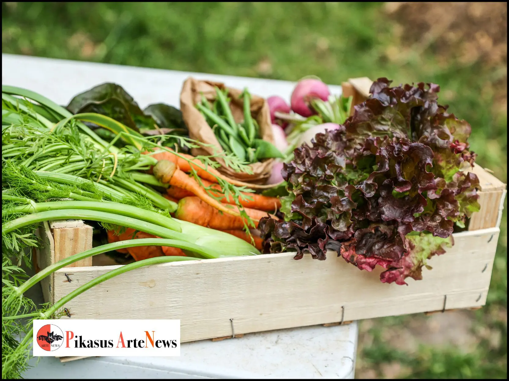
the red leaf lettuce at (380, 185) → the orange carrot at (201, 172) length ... 196 millimeters
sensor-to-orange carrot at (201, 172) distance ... 872 millimeters
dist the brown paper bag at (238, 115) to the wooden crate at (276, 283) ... 293 millimeters
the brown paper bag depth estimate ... 1038 millimeters
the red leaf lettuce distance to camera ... 806 millimeters
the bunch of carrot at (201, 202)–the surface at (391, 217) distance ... 206 millimeters
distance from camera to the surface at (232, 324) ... 832 millimeters
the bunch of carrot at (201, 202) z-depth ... 868 millimeters
